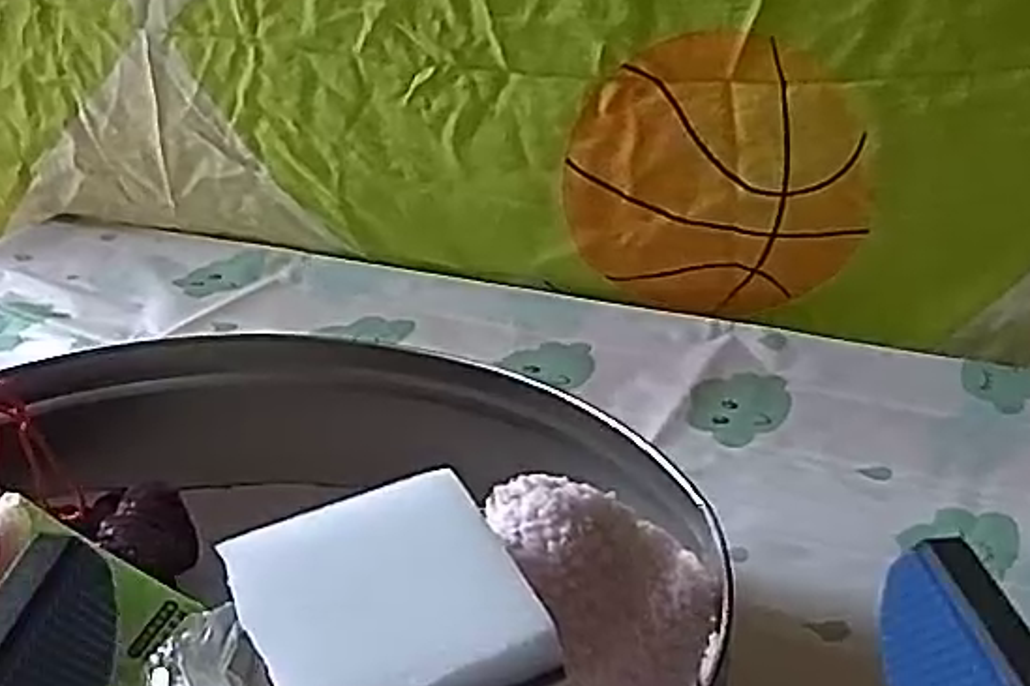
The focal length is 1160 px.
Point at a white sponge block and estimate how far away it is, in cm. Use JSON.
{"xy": [402, 636], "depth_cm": 20.7}
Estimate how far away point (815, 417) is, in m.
0.472
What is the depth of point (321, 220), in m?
0.626
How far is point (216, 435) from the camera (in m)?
0.393
